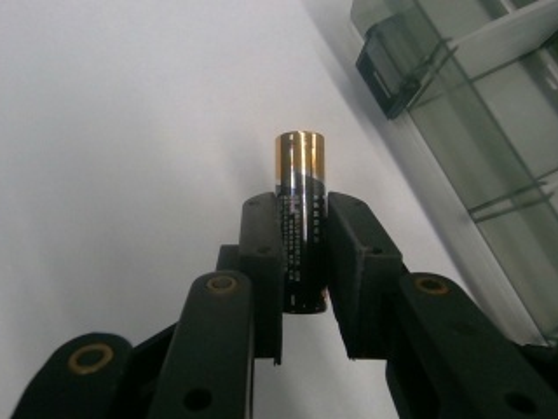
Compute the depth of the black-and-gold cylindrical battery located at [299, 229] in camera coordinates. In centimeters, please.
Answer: Around 9.2 cm.
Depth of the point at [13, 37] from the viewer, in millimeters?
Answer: Estimated at 160 mm.
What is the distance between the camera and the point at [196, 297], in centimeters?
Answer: The depth is 6.6 cm.
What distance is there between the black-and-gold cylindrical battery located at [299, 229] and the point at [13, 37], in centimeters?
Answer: Roughly 16.0 cm in a straight line.
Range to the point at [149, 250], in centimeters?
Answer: The point at [149, 250] sits about 14.2 cm away.
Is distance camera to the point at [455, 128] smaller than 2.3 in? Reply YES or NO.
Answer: NO
